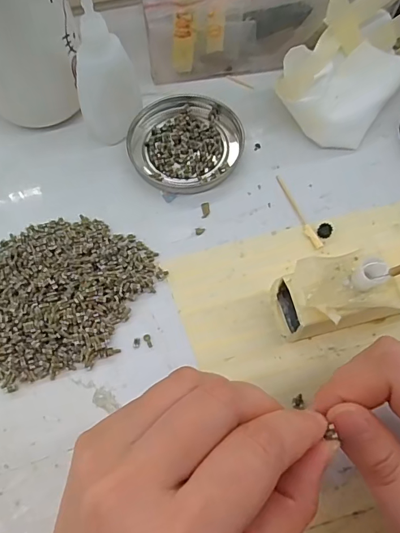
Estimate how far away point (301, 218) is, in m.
0.28
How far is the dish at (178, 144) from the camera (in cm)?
29.9
